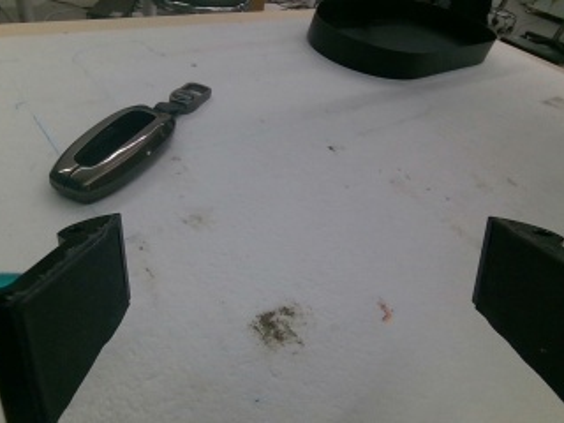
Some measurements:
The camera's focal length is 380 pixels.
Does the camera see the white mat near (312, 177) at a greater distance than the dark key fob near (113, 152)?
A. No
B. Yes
B. Yes
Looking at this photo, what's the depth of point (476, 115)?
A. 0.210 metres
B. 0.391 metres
B. 0.391 metres
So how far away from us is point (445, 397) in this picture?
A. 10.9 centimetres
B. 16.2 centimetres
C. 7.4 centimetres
B. 16.2 centimetres
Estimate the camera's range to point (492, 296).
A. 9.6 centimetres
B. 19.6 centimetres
A. 9.6 centimetres
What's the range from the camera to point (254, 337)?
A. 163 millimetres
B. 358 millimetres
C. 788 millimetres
A. 163 millimetres
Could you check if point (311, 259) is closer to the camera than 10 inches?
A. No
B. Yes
B. Yes
